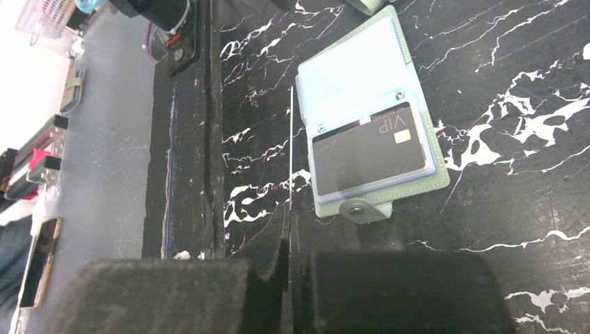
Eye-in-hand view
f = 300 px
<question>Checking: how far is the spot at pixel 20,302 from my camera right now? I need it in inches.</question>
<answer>22 in</answer>
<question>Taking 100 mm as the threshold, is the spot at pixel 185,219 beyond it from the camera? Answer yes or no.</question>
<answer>yes</answer>
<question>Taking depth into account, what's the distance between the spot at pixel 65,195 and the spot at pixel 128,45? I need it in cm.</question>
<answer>34 cm</answer>
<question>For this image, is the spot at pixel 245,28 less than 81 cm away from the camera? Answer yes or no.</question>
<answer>yes</answer>
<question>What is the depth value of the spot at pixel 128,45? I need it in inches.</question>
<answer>24 in</answer>
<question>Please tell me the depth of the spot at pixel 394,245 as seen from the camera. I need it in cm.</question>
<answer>21 cm</answer>
